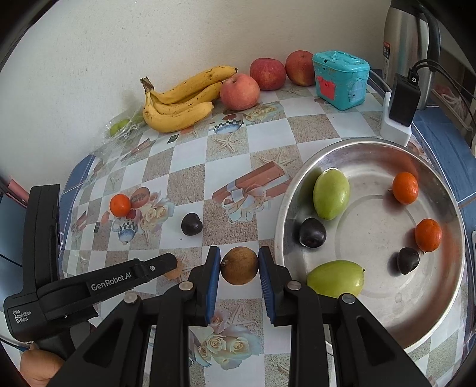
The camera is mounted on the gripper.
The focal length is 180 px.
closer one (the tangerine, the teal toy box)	The teal toy box.
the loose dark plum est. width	0.026 metres.
